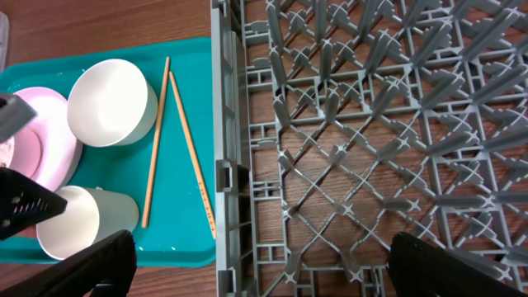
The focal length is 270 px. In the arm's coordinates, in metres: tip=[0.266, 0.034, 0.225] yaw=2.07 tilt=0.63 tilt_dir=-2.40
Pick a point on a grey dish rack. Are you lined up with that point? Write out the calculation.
Grey dish rack: at (466, 60)
Spot straight below the gripper: (295, 211)
Gap right in the image ≈ 0.193 m
Gap up in the image ≈ 0.167 m
Image right, in the arm's axes = (cos(yaw), sin(yaw)) = (cos(2.07), sin(2.07)) = (-0.479, 0.878)
Image up, in the arm's axes = (-sin(yaw), cos(yaw)) = (-0.878, -0.479)
Move = gap right * image right + gap up * image up = 0.193 * (-0.479, 0.878) + 0.167 * (-0.878, -0.479) = (-0.239, 0.089) m
Target = tip + move = (0.266, 0.034) + (-0.239, 0.089) = (0.027, 0.123) m
Distance to move = sqrt((-0.239)^2 + 0.089^2) = 0.255 m
Lined up (within 0.02 m)? 0.255 >= 0.02, so no
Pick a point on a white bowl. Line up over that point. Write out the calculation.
White bowl: at (112, 100)
Spot straight below the gripper: (295, 211)
Gap right in the image ≈ -0.252 m
Gap up in the image ≈ 0.148 m
Image right, in the arm's axes = (cos(yaw), sin(yaw)) = (cos(2.07), sin(2.07)) = (-0.479, 0.878)
Image up, in the arm's axes = (-sin(yaw), cos(yaw)) = (-0.878, -0.479)
Move = gap right * image right + gap up * image up = -0.252 * (-0.479, 0.878) + 0.148 * (-0.878, -0.479) = (-0.009, -0.292) m
Target = tip + move = (0.266, 0.034) + (-0.009, -0.292) = (0.257, -0.258) m
Distance to move = sqrt((-0.009)^2 + (-0.292)^2) = 0.292 m
Lined up already (within 0.02 m)? 0.292 >= 0.02, so no
